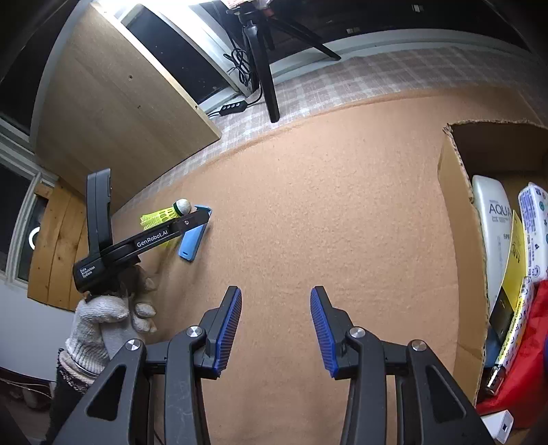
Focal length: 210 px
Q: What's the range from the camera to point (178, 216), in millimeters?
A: 295 millimeters.
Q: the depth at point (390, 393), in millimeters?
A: 115 millimeters.
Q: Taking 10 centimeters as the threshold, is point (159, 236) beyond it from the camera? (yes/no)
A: Yes.
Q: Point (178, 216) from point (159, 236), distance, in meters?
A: 0.123 meters.
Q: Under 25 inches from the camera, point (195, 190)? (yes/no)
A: Yes.
